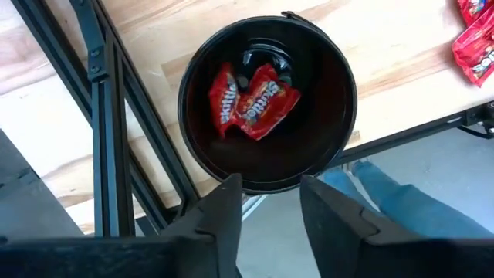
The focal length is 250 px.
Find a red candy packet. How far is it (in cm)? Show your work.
Pixel: (270, 100)
Edge pixels: (239, 126), (281, 82)
Size in the image = √((281 − 239)² + (126 − 82)²) = 61 px
True size ≈ 7.0 cm
Distance from the camera = focal length × true size / size in the image = 250 × 7.0 / 61 = 28.7 cm
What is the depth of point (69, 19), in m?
0.272
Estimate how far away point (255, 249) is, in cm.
137.6
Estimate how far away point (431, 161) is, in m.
1.378
